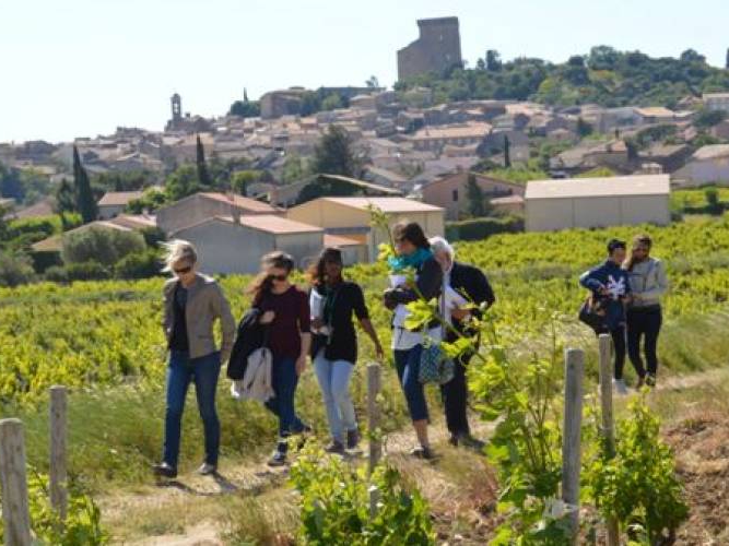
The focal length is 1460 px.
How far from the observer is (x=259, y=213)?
76816mm

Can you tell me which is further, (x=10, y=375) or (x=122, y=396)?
(x=10, y=375)

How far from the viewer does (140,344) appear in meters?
21.3

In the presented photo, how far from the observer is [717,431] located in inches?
384

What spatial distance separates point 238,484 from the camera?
32.1 feet

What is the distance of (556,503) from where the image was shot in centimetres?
596

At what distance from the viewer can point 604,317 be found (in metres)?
13.1

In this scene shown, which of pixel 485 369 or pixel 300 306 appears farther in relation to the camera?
pixel 300 306

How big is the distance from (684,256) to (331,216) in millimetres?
28774

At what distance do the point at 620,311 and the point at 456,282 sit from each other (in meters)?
3.43

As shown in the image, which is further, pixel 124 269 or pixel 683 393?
pixel 124 269

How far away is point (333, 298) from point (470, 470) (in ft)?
6.48

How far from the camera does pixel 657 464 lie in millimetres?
7404

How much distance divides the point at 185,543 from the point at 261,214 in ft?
222

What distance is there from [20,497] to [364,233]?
6471 centimetres

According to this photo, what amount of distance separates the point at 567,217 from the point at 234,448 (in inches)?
2579

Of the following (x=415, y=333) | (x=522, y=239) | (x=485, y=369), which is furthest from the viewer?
(x=522, y=239)

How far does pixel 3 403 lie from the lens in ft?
45.5

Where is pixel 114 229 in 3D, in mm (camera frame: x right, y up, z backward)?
(-11885, 2050, -69242)

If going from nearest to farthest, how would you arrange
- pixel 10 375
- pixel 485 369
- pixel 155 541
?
pixel 485 369
pixel 155 541
pixel 10 375

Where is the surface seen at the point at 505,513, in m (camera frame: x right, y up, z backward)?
(0.79, -1.35, -8.18)

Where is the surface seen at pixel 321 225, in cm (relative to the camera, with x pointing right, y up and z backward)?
(-211, 235, -7217)

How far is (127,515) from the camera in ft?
28.6
